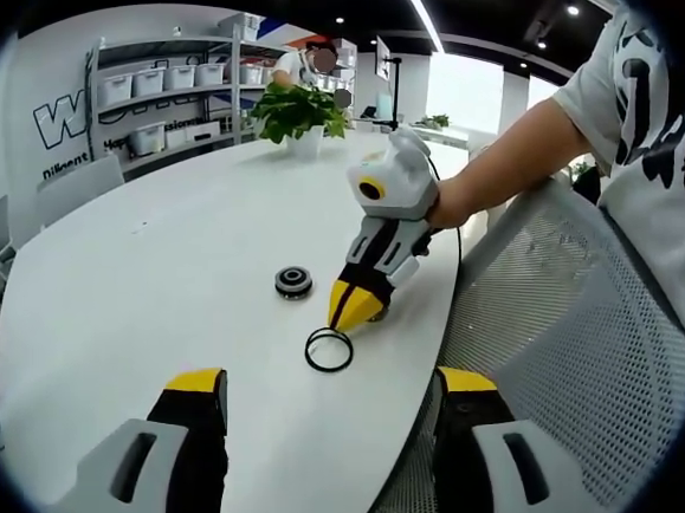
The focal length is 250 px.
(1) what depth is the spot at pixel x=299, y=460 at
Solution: 14 centimeters, roughly.
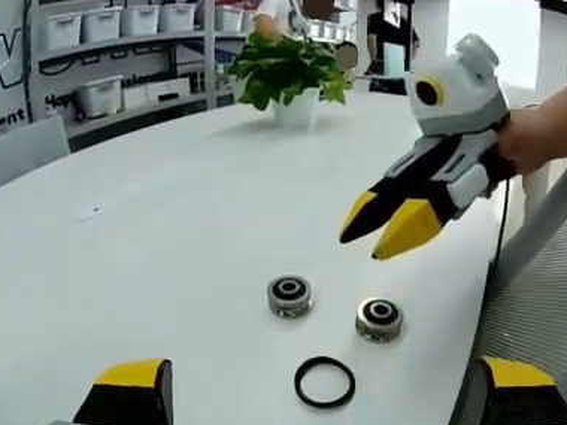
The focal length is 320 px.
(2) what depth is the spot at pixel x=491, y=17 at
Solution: 368 centimeters, roughly.
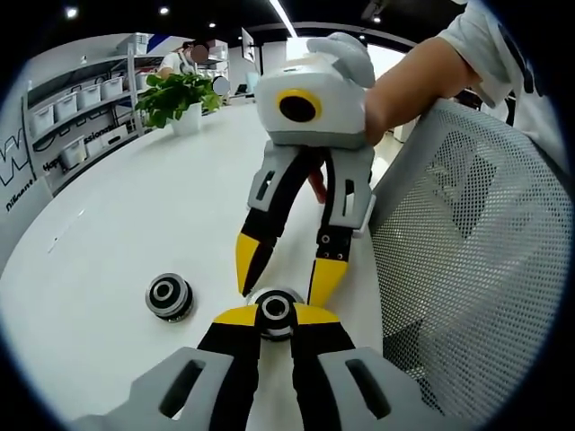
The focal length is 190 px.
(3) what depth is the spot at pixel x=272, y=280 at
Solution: 16 centimeters, roughly.
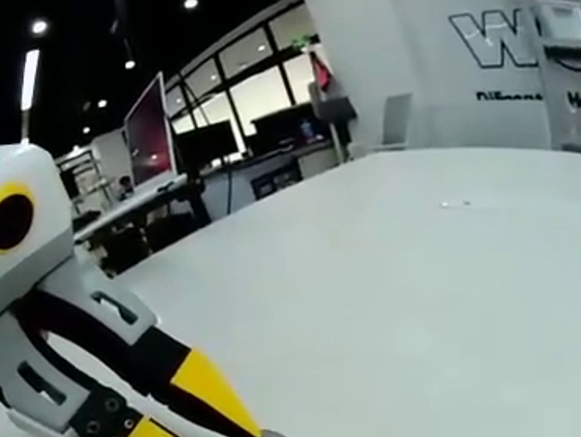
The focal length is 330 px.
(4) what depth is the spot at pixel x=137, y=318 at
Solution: 14 centimeters, roughly.
